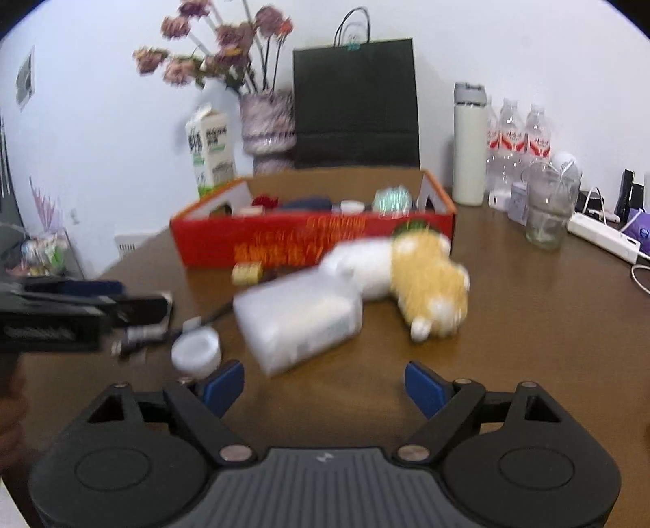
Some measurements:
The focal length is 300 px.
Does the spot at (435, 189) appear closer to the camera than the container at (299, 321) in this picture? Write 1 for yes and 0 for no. 0
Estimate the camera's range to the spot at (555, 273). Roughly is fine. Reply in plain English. The distance between the lens and the spot at (555, 273) is 294 mm.
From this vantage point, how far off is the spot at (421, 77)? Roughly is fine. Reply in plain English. The distance from the camera to the spot at (421, 77) is 512 mm.
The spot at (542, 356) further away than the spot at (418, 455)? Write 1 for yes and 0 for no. 1
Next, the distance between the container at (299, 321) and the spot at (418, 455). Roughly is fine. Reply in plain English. The distance separating the container at (299, 321) and the spot at (418, 455) is roughly 154 mm.
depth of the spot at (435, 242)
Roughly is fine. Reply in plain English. Along the camera's viewing axis, the spot at (435, 242) is 246 mm out.
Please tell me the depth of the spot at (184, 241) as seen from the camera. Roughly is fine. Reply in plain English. Looking through the camera, the spot at (184, 241) is about 338 mm away.
